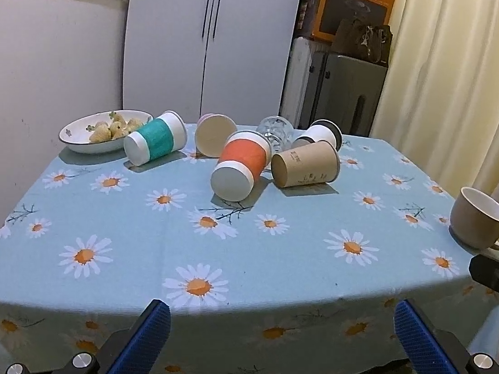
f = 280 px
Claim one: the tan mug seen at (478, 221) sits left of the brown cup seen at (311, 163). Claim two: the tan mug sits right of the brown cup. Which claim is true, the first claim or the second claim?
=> the second claim
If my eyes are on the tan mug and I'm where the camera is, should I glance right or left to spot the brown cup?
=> left
